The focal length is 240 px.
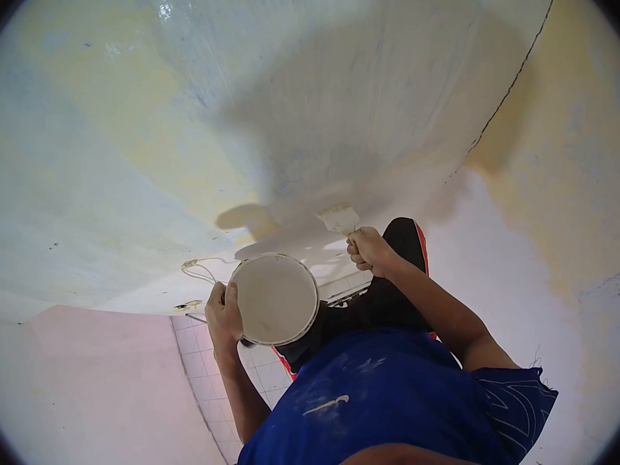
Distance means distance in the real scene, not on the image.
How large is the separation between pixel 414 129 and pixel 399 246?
379 millimetres

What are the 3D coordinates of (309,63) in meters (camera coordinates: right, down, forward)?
(0.000, -0.200, 0.231)

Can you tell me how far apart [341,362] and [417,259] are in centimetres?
40.9

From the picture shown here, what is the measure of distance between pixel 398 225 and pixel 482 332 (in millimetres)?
471

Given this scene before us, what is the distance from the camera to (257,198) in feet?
1.555

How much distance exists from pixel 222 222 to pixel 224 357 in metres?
0.289

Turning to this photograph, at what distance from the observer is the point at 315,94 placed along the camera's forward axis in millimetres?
279

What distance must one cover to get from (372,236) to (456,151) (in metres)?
0.431

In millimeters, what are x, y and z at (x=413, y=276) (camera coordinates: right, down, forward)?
(181, 77, 386)

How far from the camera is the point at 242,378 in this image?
36.8 cm

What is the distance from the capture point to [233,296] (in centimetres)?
41.7

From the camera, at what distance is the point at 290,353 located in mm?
523

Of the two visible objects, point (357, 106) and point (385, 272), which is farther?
point (385, 272)

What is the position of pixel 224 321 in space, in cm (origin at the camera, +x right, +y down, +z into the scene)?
(-14.9, 15.5, 37.6)

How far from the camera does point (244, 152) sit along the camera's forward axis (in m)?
0.337

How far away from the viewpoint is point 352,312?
593 millimetres

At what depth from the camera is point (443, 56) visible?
0.824 feet

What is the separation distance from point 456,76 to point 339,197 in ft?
1.310

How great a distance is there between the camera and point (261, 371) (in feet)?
7.543

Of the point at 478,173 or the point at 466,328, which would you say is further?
the point at 478,173
